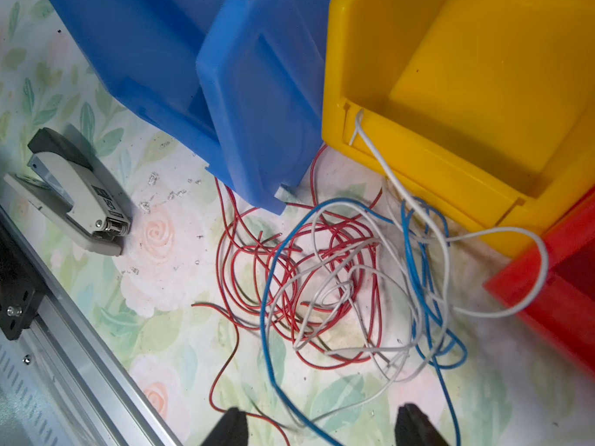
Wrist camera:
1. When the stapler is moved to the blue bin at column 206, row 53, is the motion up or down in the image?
up
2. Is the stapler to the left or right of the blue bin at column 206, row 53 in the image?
left
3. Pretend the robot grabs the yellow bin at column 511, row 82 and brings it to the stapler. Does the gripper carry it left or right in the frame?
left
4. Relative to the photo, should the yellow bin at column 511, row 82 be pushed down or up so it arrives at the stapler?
down
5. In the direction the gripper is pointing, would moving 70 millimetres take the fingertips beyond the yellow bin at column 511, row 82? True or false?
False.
